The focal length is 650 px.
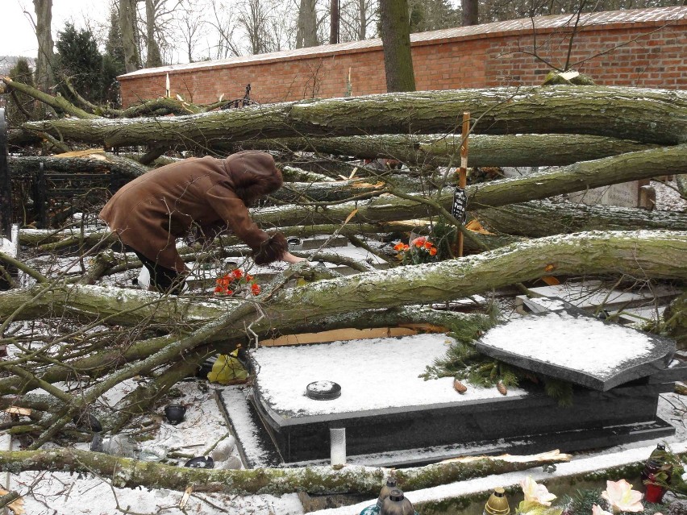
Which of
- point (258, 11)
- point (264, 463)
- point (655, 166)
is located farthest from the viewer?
point (258, 11)

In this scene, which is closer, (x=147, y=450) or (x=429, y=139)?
(x=147, y=450)

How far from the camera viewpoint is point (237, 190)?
4.16 meters

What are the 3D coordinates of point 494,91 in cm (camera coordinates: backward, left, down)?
(-514, -119, -130)

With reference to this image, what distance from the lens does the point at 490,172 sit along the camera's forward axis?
8.04m

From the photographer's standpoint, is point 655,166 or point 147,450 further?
point 655,166

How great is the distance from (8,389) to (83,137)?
12.5 ft

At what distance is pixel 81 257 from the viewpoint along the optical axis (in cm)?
355

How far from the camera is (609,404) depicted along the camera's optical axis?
3.28 meters

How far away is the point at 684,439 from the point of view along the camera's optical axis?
336 centimetres

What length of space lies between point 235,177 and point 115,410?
1.60 m

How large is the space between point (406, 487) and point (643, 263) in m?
1.97

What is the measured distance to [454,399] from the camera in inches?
120

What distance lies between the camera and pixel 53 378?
344 cm

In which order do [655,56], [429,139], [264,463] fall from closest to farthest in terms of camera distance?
[264,463], [429,139], [655,56]

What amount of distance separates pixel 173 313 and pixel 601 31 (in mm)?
10088

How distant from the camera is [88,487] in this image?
2.84 metres

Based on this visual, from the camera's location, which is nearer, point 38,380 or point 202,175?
point 38,380

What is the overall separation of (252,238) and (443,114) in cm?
200

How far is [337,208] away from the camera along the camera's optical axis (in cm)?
581

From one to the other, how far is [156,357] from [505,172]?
6486mm

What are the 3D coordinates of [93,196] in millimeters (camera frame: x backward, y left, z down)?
(-7168, 2731, -671)

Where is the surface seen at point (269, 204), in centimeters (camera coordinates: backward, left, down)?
(-782, 88, -64)
